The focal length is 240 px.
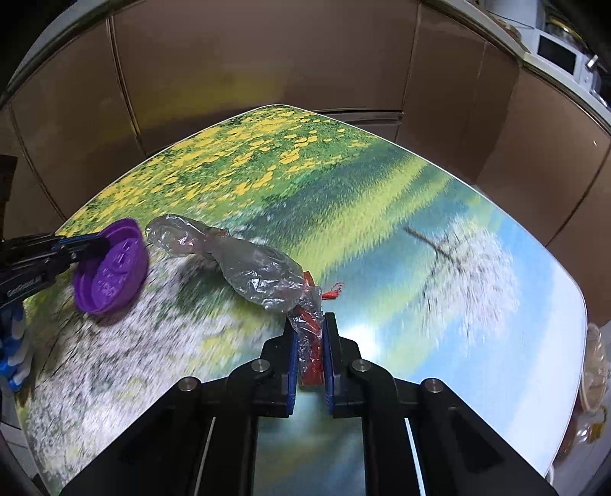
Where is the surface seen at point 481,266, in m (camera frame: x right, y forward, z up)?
(0.143, 0.160, -0.005)

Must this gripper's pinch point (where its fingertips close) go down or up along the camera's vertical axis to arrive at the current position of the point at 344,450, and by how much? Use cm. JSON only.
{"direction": "down", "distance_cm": 6.4}

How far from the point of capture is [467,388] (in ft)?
0.353

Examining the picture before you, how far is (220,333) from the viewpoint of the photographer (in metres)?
0.132

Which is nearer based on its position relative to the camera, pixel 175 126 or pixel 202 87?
pixel 202 87

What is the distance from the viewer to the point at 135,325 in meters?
0.130

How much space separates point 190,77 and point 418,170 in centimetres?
37.3

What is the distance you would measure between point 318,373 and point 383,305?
0.208ft

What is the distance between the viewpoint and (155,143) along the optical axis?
0.320 meters

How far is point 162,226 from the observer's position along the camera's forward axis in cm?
10.1

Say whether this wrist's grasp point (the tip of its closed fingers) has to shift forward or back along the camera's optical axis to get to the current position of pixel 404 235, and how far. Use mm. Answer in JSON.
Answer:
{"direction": "forward", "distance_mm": 48}

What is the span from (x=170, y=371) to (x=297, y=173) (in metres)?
0.202

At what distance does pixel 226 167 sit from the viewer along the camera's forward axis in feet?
0.768

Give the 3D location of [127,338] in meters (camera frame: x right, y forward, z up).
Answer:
(-0.130, 0.123, -0.056)

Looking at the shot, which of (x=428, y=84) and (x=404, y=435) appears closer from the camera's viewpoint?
(x=404, y=435)

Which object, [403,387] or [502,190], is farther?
[502,190]

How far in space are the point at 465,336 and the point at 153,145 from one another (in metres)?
0.507

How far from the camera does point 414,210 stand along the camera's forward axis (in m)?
0.195

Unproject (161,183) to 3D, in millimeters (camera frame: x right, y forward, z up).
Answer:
(-174, 225, 90)

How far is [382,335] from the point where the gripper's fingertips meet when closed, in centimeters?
4.4

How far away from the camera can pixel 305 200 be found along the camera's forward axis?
199mm

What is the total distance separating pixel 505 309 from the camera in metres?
0.137

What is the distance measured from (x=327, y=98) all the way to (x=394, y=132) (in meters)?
0.221

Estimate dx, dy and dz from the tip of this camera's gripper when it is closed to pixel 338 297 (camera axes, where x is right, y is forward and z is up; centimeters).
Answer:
(1.7, 1.8, 1.3)

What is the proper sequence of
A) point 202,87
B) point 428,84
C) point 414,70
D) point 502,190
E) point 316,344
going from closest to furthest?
point 316,344, point 202,87, point 414,70, point 428,84, point 502,190

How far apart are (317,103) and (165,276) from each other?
0.419 meters

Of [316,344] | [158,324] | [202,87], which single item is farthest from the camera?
[202,87]
